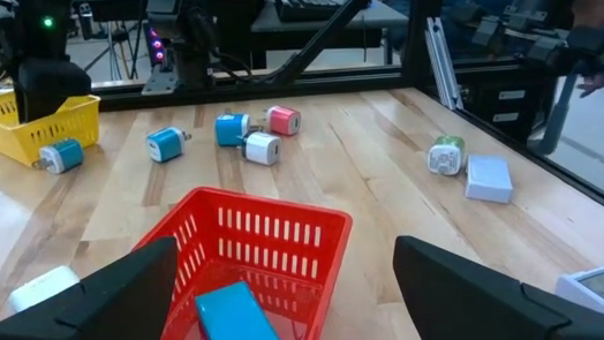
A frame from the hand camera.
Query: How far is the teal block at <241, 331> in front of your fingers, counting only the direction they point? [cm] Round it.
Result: 7 cm
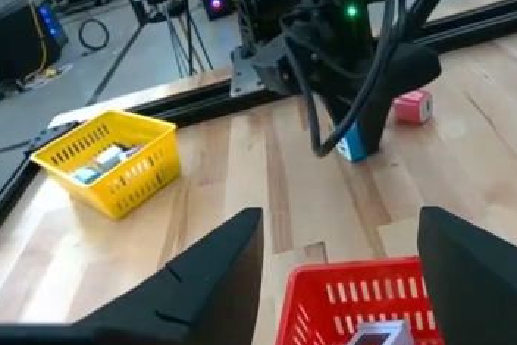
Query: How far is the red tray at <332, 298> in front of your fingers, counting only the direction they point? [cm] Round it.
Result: 14 cm
